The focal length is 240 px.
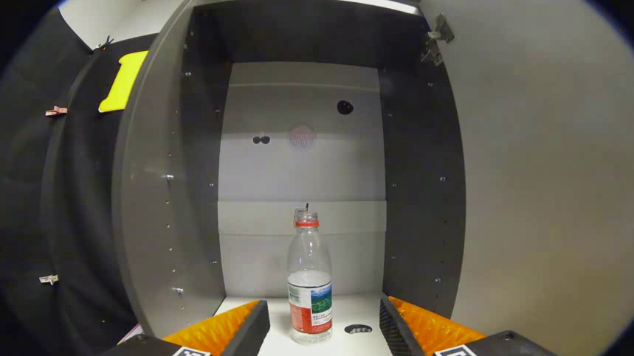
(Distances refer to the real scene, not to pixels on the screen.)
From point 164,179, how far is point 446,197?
0.356 meters

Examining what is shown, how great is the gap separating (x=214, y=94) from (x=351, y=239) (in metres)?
0.434

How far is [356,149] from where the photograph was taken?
1.651 ft

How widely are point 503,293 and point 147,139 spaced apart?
1.318 feet

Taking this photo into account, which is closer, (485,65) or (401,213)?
(485,65)

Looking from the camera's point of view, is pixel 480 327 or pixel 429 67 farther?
pixel 429 67

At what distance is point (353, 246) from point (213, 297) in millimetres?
307

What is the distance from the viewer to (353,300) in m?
0.433

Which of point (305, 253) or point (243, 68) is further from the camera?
point (243, 68)

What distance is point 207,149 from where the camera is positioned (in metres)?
0.395

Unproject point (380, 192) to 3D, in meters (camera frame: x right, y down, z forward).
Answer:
(0.138, 0.036, 0.497)

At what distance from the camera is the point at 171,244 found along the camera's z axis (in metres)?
0.248

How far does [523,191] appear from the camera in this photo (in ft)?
0.482

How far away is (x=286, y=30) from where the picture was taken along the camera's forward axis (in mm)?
353

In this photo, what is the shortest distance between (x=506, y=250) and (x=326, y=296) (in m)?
0.229

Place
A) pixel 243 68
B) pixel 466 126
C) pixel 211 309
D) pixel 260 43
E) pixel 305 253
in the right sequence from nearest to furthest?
pixel 466 126 < pixel 305 253 < pixel 211 309 < pixel 260 43 < pixel 243 68

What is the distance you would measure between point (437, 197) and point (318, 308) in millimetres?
237

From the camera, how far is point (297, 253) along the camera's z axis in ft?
0.955

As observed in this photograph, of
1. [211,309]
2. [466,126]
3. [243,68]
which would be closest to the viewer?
[466,126]

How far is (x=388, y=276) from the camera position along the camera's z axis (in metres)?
0.442

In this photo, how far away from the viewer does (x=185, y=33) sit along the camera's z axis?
23.0cm

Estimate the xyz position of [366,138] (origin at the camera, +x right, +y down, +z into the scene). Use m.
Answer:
(0.109, -0.101, 0.510)

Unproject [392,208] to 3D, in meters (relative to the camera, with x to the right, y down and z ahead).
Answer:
(0.150, 0.068, 0.451)
